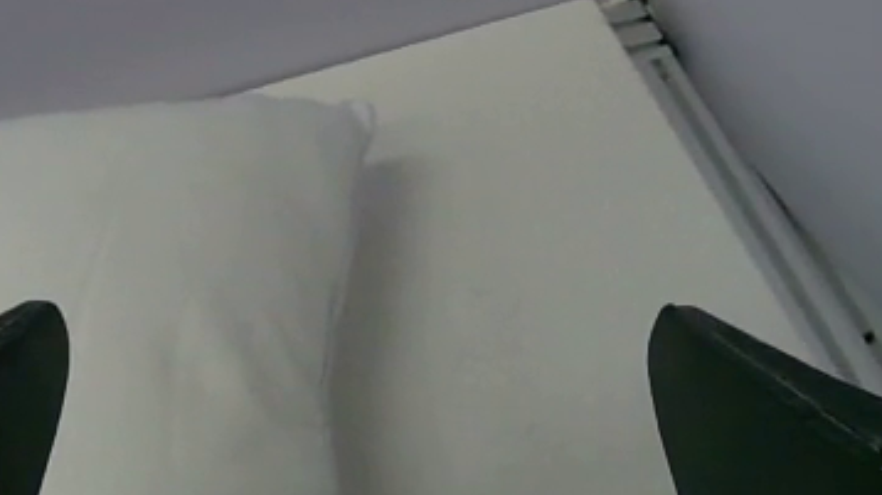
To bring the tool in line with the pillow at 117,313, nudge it left.
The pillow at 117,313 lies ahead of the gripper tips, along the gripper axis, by 6.8 inches.
